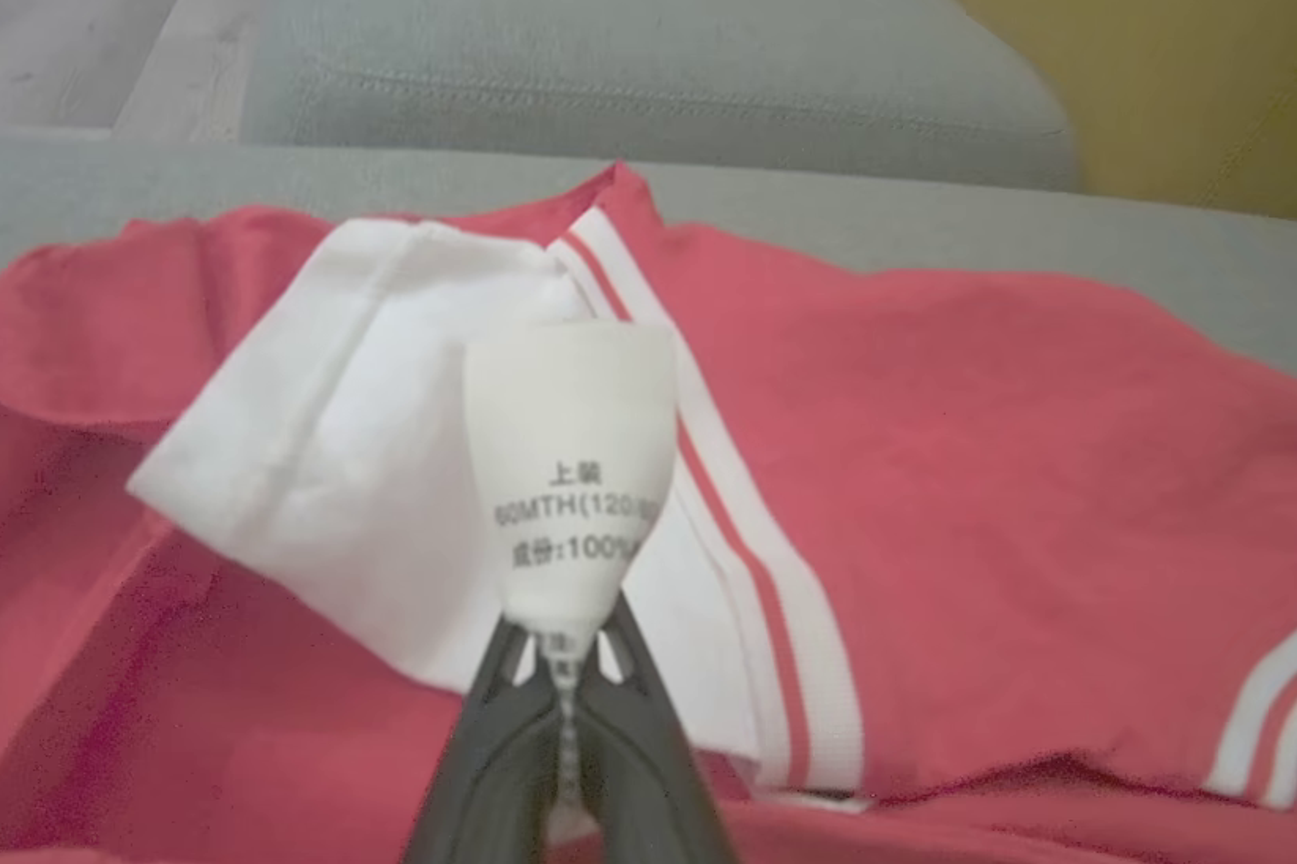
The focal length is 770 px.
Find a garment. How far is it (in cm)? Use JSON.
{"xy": [1148, 626], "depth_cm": 14.6}
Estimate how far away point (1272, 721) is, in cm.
13.6
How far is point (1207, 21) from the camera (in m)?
0.472
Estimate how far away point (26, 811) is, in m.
0.100
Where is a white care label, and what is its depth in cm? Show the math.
Pixel: (566, 382)
Opposite edges: (567, 324), (578, 660)
Size in the image = √((578 − 567)² + (660 − 324)²) = 336 px
Physical size ≈ 3.8 cm
Depth = focal length × physical size / size in the image = 770 × 3.8 / 336 = 8.7 cm
